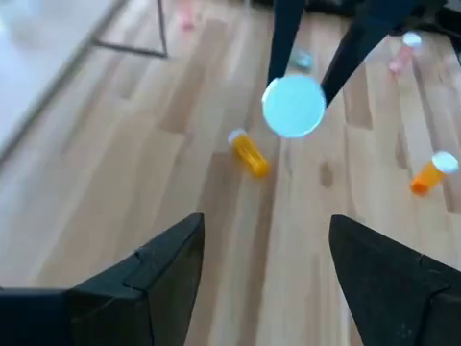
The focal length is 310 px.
- the white cap seen at <445, 161> left/right from fingers: right 22.1 cm
- left or right from the fingertips to the orange bottle seen at <244, 145>: left
- the orange bottle seen at <244, 145> ahead of fingertips along the gripper's axis: 29.4 cm
